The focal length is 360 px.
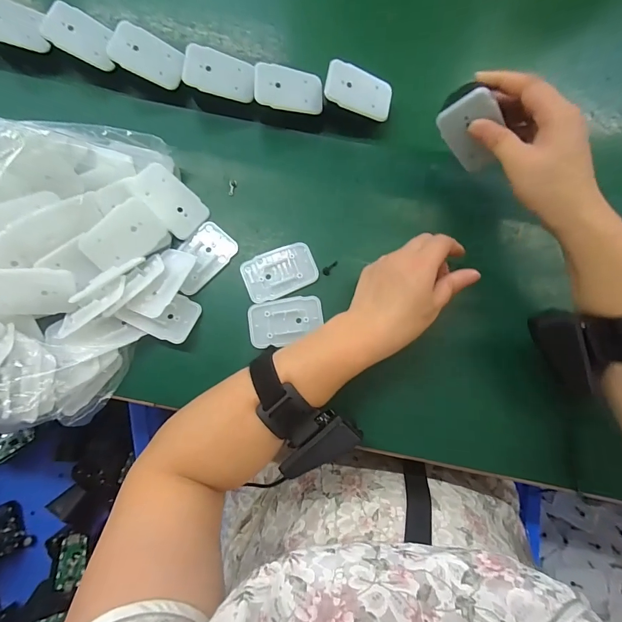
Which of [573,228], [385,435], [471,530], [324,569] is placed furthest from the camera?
[385,435]

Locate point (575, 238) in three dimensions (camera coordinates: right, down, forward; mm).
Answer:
(200, -55, 271)

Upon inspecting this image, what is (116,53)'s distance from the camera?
338mm

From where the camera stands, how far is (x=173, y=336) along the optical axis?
12.69 inches

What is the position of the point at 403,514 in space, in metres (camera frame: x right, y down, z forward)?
(0.085, 0.188, 0.330)

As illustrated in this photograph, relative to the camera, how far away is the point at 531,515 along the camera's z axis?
48.9 centimetres

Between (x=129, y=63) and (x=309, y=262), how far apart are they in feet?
0.839

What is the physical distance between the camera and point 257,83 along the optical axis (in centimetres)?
34.1

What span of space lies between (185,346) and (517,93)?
0.346m

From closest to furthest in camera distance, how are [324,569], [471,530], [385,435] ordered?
[324,569] → [471,530] → [385,435]

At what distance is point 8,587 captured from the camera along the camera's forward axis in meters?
0.490

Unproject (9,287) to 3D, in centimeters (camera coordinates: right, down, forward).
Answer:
(-24.5, -1.9, 29.0)

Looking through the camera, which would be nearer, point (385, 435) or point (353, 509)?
point (353, 509)

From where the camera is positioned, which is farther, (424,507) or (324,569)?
(424,507)

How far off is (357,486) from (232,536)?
17.3 cm

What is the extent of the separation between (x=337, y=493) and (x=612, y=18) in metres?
0.846

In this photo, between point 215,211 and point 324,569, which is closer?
point 324,569

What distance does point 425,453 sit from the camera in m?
0.417

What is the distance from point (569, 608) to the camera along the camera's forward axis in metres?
0.202

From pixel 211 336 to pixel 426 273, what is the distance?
7.85 inches

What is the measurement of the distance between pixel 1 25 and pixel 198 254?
0.288m

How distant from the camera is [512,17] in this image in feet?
2.011

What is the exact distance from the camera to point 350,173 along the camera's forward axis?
363 mm
